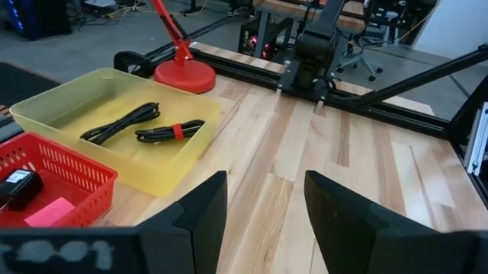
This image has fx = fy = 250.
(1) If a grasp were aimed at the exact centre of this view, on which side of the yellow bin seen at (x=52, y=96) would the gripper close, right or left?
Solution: Right.
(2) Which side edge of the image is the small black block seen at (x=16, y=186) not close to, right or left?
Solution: Right.
